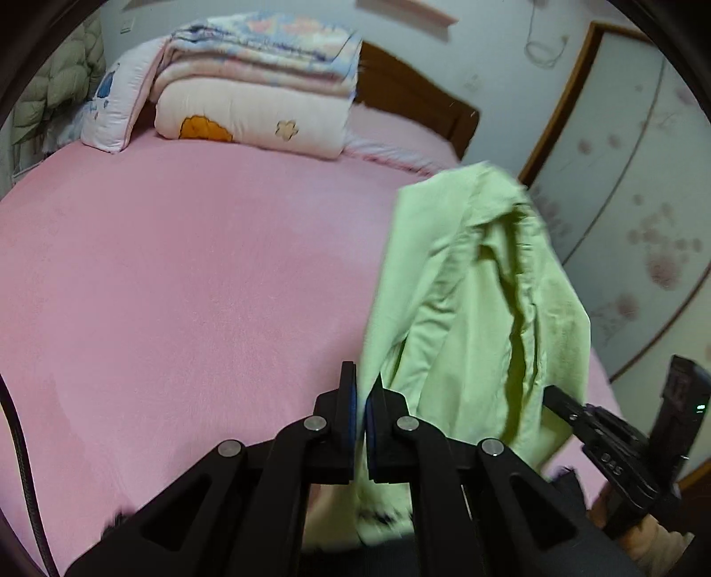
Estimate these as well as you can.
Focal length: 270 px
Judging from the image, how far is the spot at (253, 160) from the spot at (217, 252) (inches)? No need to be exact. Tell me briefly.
Roughly 15 inches in a straight line.
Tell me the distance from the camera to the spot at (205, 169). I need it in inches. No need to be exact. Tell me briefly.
Estimated at 19 inches.
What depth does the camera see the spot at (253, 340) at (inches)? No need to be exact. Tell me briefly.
11 inches.
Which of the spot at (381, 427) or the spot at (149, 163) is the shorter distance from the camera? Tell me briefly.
The spot at (381, 427) is closest.
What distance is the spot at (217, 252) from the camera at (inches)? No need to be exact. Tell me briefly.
Its depth is about 13 inches.
